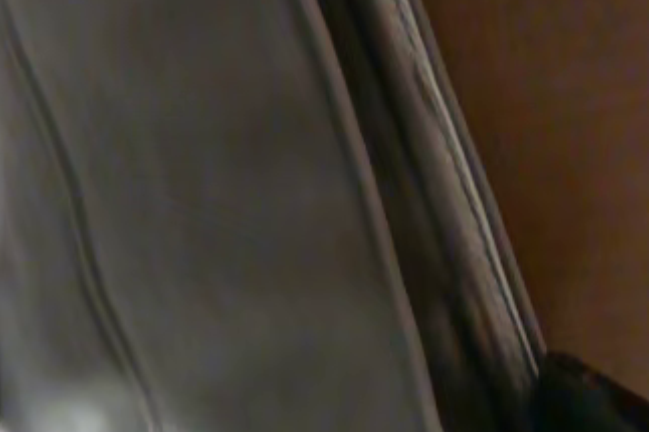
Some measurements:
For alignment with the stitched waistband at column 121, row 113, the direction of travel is left.
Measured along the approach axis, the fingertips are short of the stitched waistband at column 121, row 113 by 1.8 centimeters.
